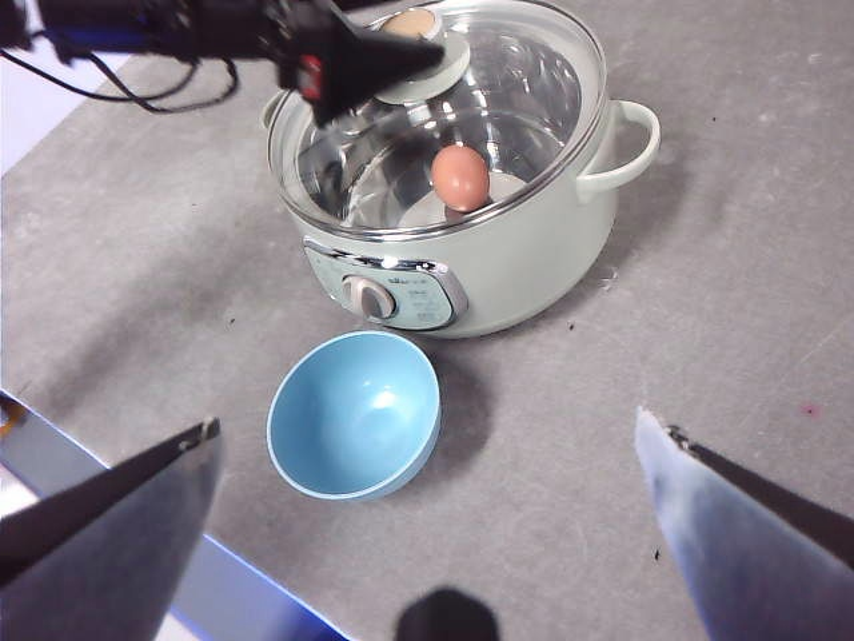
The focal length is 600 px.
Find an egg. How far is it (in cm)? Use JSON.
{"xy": [458, 172], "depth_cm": 44.3}
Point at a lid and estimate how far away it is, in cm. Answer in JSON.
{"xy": [514, 92], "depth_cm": 46.7}
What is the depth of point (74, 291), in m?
0.614
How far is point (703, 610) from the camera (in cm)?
11.0
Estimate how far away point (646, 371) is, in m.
0.415
